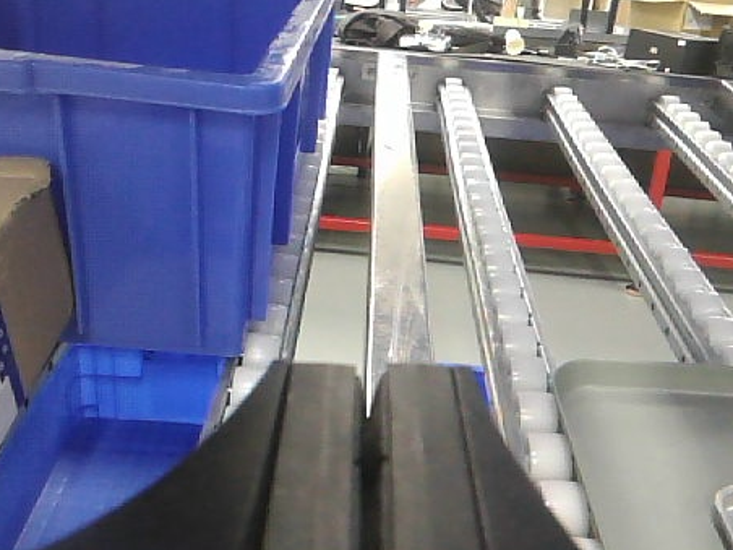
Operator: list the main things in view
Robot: Blue plastic bins, a cardboard box, roller tracks, a flat metal bar, a grey tray, red framing and dark gripper fingers.
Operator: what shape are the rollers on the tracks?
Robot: They're short, rounded cylinders.
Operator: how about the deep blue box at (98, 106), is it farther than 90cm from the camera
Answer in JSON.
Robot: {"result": false}
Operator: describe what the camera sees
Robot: A dark gripper points at a metal rack with rows of pale rollers, with blue plastic bins on the left, a grey tray at lower right and clutter in the background.
